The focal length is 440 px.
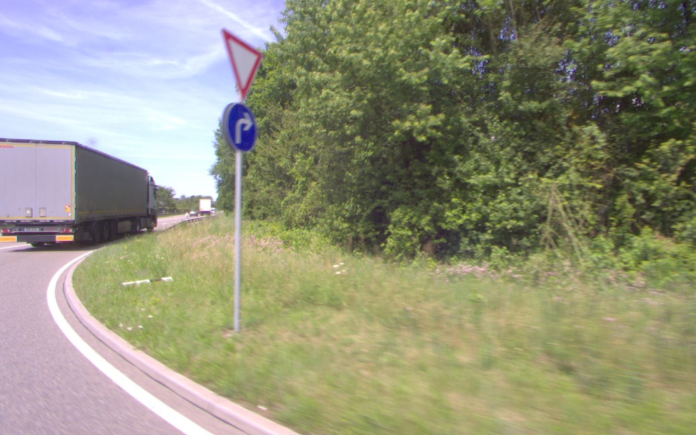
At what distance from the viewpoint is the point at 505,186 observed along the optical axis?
10.8 m

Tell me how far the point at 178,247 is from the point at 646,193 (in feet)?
43.2

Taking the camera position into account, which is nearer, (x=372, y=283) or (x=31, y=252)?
(x=372, y=283)

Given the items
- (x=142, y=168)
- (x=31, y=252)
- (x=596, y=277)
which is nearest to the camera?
(x=596, y=277)

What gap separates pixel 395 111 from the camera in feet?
39.3

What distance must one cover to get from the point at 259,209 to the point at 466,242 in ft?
80.7

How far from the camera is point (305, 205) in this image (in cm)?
1898

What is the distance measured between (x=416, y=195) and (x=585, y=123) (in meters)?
4.63

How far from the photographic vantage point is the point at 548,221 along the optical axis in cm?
1089

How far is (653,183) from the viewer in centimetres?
942

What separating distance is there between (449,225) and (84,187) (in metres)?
14.4

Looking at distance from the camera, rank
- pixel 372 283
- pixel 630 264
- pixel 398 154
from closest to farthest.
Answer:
1. pixel 372 283
2. pixel 630 264
3. pixel 398 154

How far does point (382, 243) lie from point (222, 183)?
3475 cm

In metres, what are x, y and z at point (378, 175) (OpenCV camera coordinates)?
(0.91, -1.16, 12.54)

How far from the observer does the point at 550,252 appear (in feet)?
32.0

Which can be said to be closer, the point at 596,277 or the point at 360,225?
the point at 596,277

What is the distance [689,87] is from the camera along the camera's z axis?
8.79 m

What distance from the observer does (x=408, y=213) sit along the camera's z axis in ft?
38.3

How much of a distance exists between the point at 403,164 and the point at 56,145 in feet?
42.5

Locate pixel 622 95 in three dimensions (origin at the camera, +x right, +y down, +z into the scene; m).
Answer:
(5.70, -2.44, 8.83)

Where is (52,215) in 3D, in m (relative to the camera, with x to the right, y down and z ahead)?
(-10.71, -0.09, 16.31)

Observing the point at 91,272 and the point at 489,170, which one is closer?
the point at 91,272

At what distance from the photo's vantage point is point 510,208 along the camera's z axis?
1027 cm
